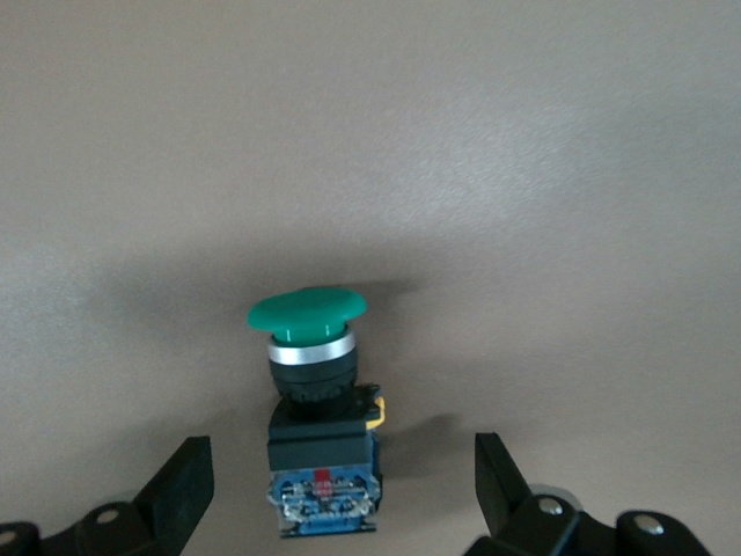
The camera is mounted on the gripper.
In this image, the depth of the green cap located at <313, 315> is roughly 149 mm.
